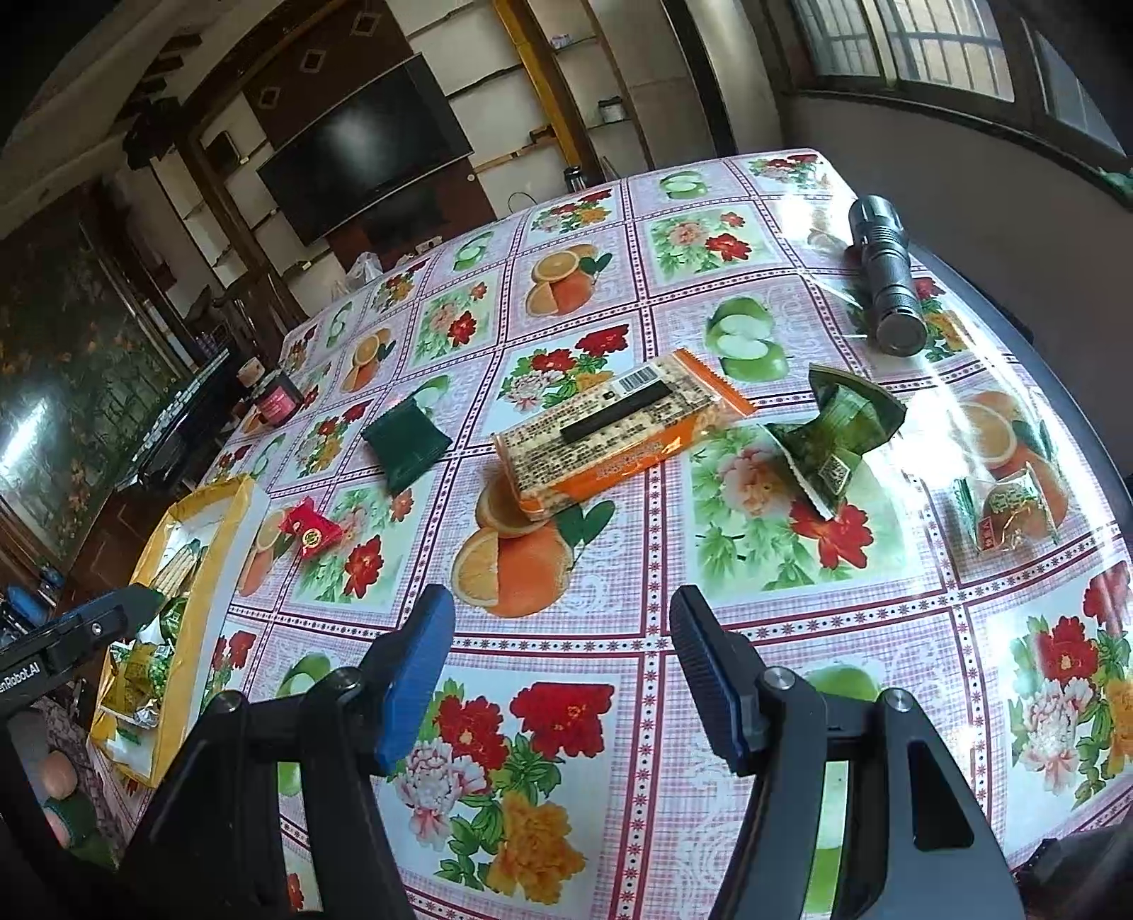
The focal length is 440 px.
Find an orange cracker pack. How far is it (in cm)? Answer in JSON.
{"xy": [651, 413], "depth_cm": 20.0}
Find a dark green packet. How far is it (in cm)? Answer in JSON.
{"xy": [407, 442], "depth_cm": 28.2}
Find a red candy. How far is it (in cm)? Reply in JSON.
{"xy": [316, 535], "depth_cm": 25.1}
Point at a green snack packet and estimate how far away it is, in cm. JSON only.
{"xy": [859, 417], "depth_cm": 14.3}
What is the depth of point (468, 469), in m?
0.251
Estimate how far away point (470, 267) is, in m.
0.415
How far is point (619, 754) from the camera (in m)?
0.126
